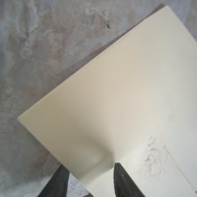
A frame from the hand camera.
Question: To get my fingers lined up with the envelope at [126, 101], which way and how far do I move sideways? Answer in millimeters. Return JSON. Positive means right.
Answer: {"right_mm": 31}

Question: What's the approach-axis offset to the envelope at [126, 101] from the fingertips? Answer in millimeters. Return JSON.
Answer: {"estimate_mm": 23}

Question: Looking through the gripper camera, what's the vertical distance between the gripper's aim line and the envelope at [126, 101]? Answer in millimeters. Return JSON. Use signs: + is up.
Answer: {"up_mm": 47}

